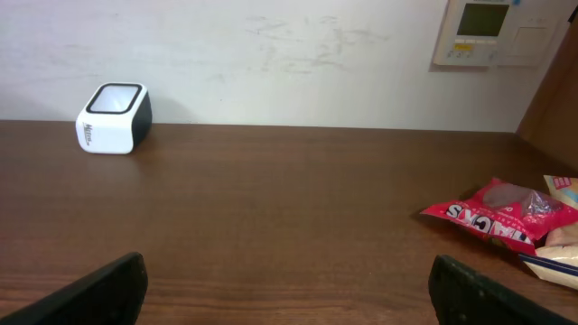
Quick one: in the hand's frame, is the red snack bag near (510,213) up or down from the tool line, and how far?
Move 11.7cm down.

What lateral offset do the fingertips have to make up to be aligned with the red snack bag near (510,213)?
25.0cm to the right, more or less.

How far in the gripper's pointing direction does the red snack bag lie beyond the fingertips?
20.1cm or so.

